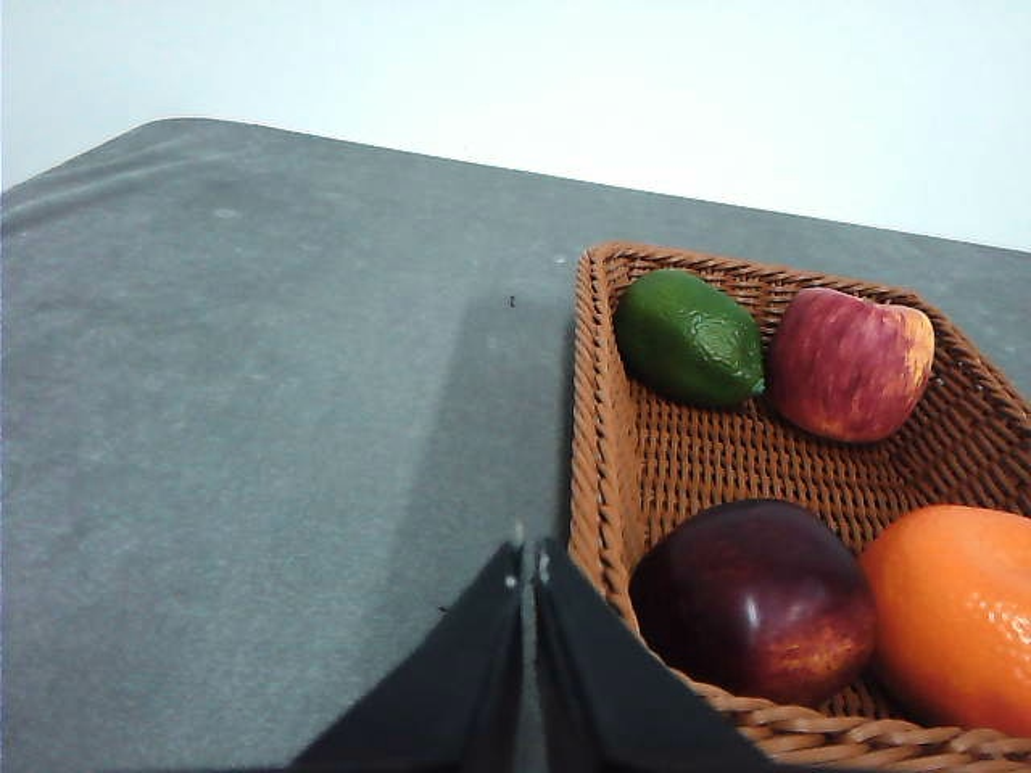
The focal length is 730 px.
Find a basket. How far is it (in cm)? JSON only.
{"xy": [656, 459], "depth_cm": 33.3}
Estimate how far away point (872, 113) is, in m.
0.67
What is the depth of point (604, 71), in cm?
66.3
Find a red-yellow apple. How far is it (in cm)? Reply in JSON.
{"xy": [849, 358], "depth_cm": 32.8}
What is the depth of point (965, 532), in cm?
22.9
